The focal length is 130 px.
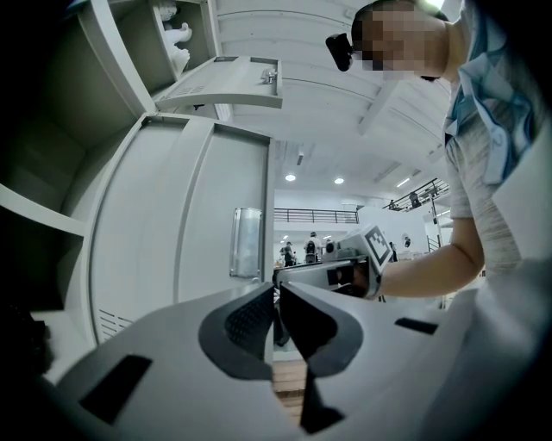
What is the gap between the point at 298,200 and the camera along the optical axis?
21.845 ft

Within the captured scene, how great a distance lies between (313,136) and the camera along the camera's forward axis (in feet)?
5.381

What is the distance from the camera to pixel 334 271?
0.479 ft

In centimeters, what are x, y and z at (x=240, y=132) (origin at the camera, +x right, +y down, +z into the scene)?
(-6.4, -16.0, 20.3)

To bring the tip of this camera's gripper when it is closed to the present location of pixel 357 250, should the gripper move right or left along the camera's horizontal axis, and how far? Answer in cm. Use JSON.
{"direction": "right", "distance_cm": 11.3}

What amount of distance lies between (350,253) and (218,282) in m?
0.186

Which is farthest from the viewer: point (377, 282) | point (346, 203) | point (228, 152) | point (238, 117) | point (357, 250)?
point (346, 203)

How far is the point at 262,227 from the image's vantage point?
0.595ft

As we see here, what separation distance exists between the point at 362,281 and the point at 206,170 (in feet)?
0.902

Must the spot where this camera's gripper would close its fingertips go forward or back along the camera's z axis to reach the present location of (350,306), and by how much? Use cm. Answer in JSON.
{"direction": "back", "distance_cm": 5.2}

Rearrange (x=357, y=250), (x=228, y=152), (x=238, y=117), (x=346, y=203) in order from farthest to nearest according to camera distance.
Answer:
(x=346, y=203), (x=238, y=117), (x=228, y=152), (x=357, y=250)

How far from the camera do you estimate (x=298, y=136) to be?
5.405ft

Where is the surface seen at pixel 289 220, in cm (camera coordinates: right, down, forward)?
(69.5, -5.2, 665.4)

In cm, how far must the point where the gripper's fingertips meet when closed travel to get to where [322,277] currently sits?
6.1

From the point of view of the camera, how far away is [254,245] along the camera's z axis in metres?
0.171

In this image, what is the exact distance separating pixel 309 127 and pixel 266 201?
195.9cm

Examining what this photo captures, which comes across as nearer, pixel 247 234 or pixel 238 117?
pixel 247 234

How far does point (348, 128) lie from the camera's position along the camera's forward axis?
1.495 m

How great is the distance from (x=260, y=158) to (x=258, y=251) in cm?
16.0

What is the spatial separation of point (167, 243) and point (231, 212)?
91 millimetres

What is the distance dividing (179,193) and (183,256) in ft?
0.259

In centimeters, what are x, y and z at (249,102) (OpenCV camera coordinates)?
(-4.6, -21.1, 18.2)

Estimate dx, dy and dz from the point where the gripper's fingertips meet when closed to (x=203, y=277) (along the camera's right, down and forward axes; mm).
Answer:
(-97, 17, 31)

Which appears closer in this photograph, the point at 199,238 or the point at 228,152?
the point at 199,238

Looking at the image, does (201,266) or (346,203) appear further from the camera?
(346,203)

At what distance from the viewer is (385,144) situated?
1.505 meters

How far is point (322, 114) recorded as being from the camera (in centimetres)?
137.7
